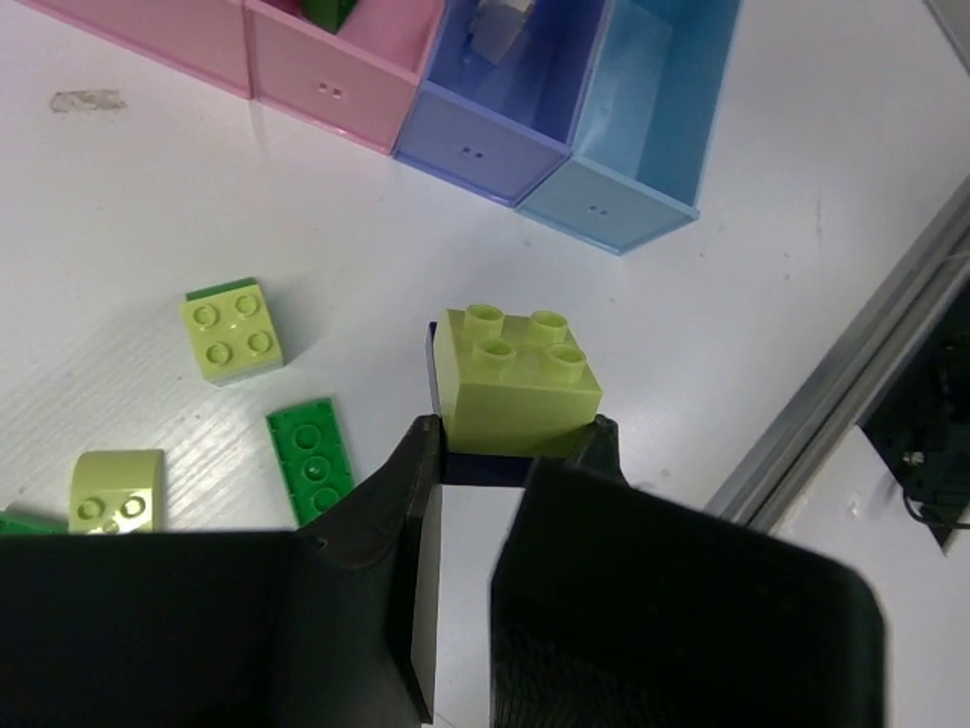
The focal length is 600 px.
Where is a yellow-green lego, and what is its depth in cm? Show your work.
Pixel: (520, 393)
Endpoints: (437, 380), (594, 380)
Span in pixels = 594 - 437 = 157 px
Physical span: about 3.6 cm
Depth = focal length * physical span / span in pixels = 600 * 3.6 / 157 = 13.8 cm
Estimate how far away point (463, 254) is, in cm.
33.2
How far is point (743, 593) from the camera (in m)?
0.038
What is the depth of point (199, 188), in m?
0.290
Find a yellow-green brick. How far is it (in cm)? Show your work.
Pixel: (234, 337)
Endpoints: (191, 344), (270, 319)
Span in pixels = sqrt((270 - 191)^2 + (344 - 319)^2) = 83 px
Physical span: about 3.2 cm
Depth = focal length * physical span / span in pixels = 600 * 3.2 / 83 = 23.1 cm
